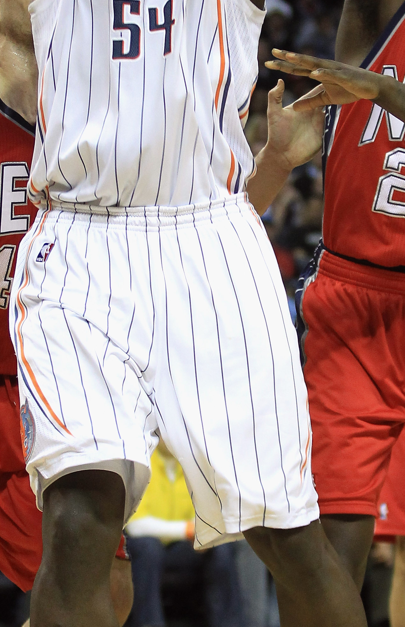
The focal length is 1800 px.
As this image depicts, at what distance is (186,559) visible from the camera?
33.5ft

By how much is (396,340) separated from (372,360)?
8 centimetres

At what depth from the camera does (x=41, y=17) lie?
3.78 m

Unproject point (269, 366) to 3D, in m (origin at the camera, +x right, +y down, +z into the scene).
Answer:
(0.14, 0.11, 3.64)

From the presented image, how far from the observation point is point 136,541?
997 cm

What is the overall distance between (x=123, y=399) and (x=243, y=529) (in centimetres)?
35

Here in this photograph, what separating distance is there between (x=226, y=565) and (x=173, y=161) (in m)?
6.54

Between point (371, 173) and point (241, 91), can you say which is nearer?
point (241, 91)

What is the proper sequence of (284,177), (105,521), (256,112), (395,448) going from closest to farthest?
1. (105,521)
2. (284,177)
3. (395,448)
4. (256,112)

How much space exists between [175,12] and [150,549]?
6.56 metres

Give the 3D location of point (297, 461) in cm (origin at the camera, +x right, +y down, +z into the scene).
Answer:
(19, 30, 365)

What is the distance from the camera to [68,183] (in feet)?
12.1

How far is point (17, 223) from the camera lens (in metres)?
4.32

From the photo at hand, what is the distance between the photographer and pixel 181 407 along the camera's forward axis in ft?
11.8

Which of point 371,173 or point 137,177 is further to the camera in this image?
point 371,173

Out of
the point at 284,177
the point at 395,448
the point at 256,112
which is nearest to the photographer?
the point at 284,177

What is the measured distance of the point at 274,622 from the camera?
10839mm

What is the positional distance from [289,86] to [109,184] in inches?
521

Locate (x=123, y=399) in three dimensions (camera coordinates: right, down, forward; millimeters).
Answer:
(-154, 168, 3542)

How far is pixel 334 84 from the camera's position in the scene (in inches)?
150

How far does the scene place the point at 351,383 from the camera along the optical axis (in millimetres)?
4400

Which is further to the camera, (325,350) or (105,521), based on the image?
(325,350)

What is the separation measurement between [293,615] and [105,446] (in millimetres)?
597
